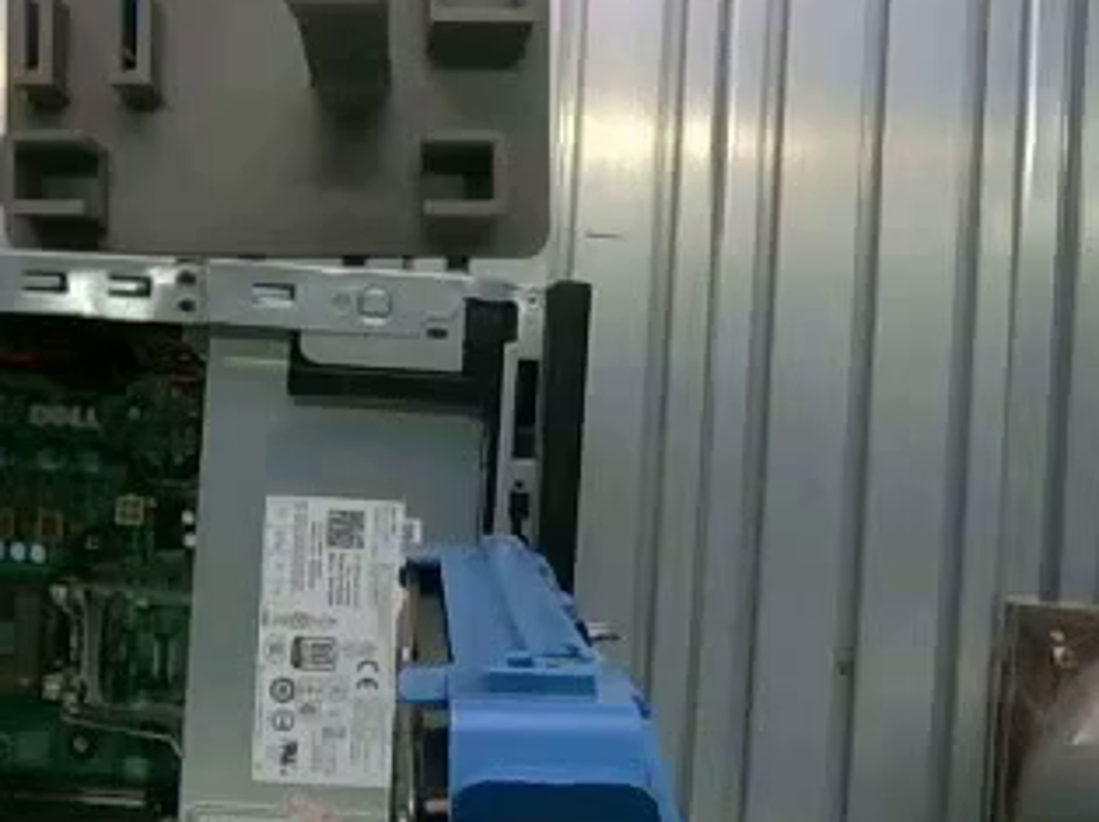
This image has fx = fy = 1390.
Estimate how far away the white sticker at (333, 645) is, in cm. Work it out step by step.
Actual size: about 7.7 cm
Opposite edges: (326, 786), (341, 503)
Size in pixels = sqrt((341 - 326)^2 + (786 - 503)^2) = 283 px
Distance from the camera = focal length * actual size / size in pixels = 1390 * 7.7 / 283 = 37.8 cm
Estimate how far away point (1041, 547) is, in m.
0.539
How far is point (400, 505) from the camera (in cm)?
37.7
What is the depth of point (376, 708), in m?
0.377
